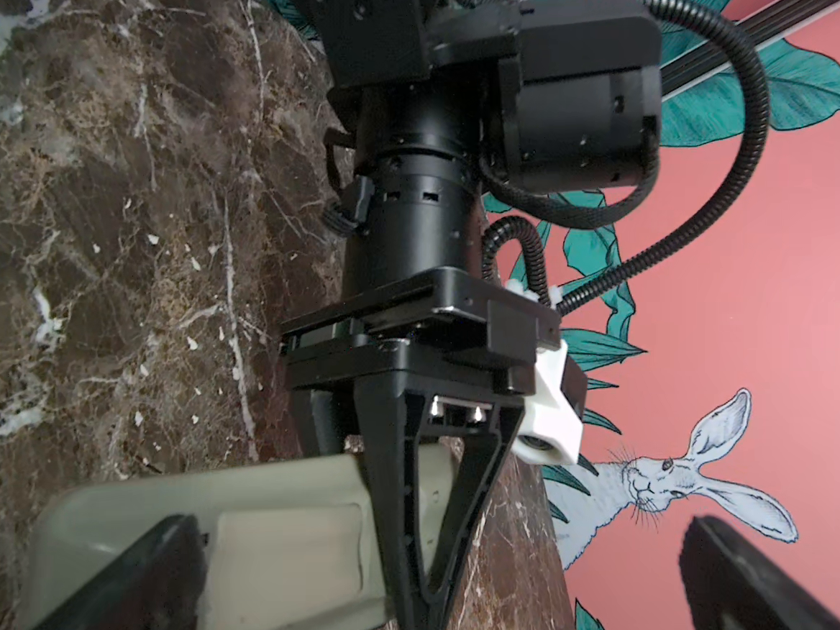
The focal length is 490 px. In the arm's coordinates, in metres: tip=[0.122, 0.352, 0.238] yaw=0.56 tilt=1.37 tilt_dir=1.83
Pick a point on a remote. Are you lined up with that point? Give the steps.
Remote: at (277, 535)
Going straight down, the gripper lands at: (238, 584)
Gap right in the picture ≈ 0.007 m
Gap up in the picture ≈ 0.011 m
Picture right, in the arm's axes = (cos(yaw), sin(yaw)) = (cos(0.56), sin(0.56)) = (0.847, 0.531)
Picture up, in the arm's axes = (-sin(yaw), cos(yaw)) = (-0.531, 0.847)
Move = gap right × picture right + gap up × picture up = 0.007 × (0.847, 0.531) + 0.011 × (-0.531, 0.847) = (0.000, 0.013) m
Goal = tip + move = (0.122, 0.352) + (0.000, 0.013) = (0.122, 0.365) m
Distance to move = √(0.000² + 0.013²) = 0.013 m
Lined up (within 0.02 m)? 0.013 < 0.02, so yes
